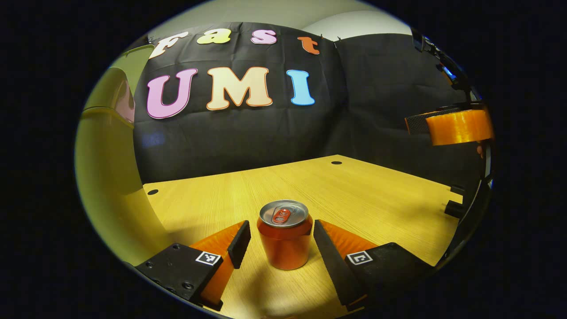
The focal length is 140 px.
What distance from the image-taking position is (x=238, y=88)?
1.977 ft

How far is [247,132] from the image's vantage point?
669mm

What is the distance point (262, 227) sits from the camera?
116 mm

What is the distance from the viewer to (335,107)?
0.83 meters

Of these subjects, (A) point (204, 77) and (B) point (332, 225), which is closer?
(B) point (332, 225)

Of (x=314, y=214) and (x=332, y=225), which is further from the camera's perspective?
(x=314, y=214)

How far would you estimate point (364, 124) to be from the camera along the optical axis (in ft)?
2.59

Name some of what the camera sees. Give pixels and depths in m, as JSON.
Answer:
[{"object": "bench", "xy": [376, 194], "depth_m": 0.317}]

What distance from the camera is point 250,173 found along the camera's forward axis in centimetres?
57.9

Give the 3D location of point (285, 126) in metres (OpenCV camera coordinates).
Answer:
(0.013, -0.220, 0.743)

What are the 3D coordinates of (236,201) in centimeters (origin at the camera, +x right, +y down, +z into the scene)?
(-12.6, 12.2, 34.8)

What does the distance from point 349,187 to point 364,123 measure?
0.64 m

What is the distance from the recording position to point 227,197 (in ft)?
1.21

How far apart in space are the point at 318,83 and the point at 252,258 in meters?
1.00

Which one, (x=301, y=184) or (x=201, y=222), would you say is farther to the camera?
(x=301, y=184)

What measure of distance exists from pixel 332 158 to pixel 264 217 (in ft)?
2.33

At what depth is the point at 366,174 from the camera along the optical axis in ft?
1.55

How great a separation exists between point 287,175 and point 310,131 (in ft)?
1.32
